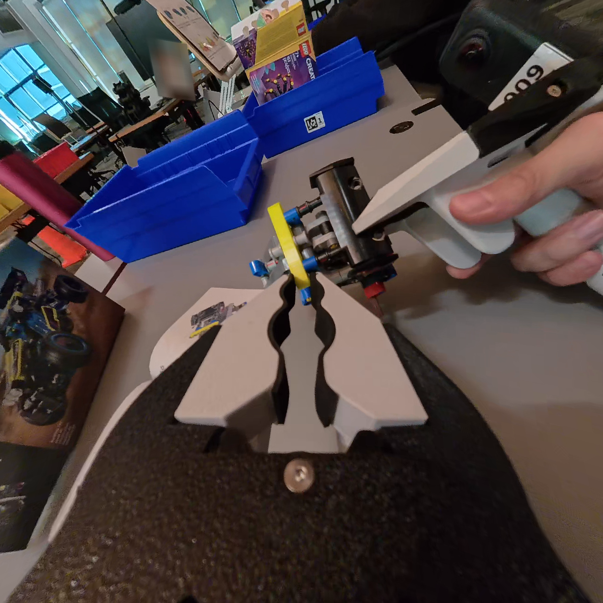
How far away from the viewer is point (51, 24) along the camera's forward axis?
15.053ft

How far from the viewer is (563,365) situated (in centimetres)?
15.0

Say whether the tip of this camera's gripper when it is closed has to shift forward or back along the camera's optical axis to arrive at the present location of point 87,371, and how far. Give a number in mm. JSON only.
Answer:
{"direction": "forward", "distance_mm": 136}

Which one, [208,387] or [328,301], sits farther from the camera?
[328,301]

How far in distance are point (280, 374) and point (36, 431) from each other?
0.29 metres

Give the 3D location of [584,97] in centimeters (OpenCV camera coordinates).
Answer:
(12.6, -9.1, 11.3)

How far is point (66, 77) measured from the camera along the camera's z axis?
490.4 cm

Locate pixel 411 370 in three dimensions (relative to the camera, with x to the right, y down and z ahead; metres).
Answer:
(0.034, 0.021, 0.077)

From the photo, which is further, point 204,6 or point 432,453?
point 204,6

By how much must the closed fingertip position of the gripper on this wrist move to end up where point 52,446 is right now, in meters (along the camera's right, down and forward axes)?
(-0.232, 0.150, 0.083)

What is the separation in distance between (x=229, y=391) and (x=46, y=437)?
0.29 m

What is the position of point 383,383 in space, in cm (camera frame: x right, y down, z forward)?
(2.4, 2.4, 7.3)

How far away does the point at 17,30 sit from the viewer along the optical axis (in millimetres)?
4549

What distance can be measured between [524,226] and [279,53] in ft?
1.91

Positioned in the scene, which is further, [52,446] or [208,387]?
[52,446]

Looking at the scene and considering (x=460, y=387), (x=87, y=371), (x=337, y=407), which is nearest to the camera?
(x=337, y=407)

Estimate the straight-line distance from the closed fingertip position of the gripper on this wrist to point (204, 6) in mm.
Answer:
7758

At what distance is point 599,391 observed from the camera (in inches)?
5.43

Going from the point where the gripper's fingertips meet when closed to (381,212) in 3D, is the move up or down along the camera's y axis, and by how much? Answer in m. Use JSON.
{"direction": "up", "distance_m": 0.031}

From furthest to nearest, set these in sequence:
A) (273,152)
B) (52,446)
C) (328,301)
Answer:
(273,152), (52,446), (328,301)

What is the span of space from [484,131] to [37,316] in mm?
396

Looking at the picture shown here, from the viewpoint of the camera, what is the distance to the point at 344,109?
53.4 cm

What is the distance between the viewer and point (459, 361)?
17.2cm

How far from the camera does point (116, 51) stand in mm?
4716

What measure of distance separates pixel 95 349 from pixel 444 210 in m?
0.38

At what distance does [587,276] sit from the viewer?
138mm

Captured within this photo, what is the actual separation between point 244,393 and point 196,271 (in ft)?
1.10
